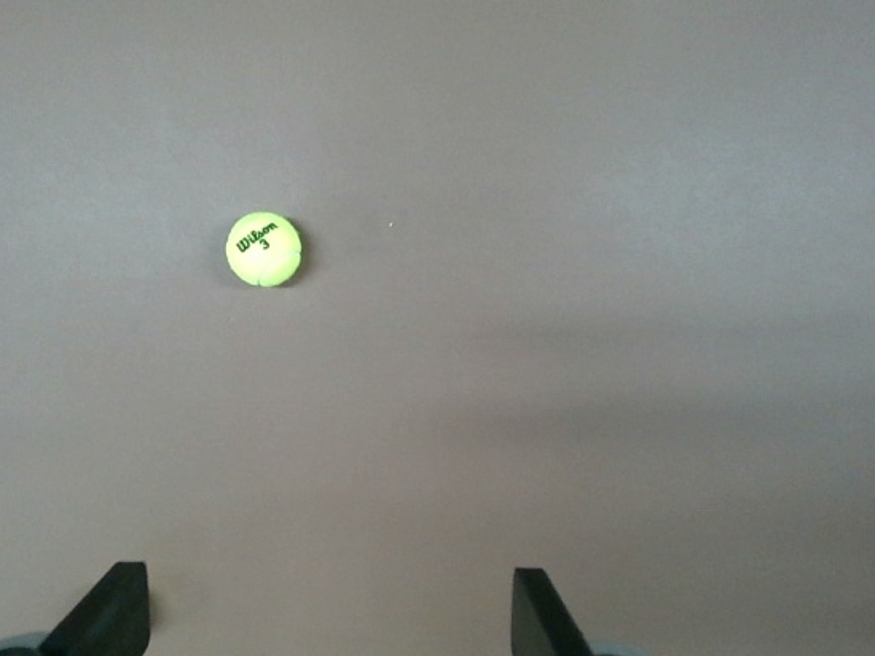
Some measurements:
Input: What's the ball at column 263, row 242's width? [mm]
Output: about 66 mm
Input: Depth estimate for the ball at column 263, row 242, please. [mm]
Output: about 550 mm
